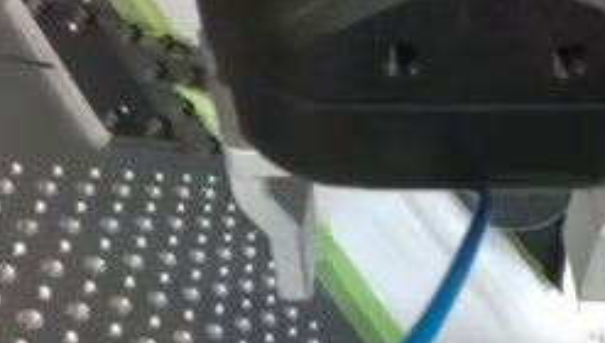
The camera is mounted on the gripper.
**From this vantage point, how far off is the spot at <121, 336>? Answer in centimetres.**
28.2

**I want to know how far the spot at <498, 270> is from the camera. Answer in centimetres.**
70.4

**What distance separates the spot at <206, 336> from the camera? Answer in centimetres.**
31.5

**How much distance separates the camera from the spot at <69, 11>? Answer in centimetres.**
43.0

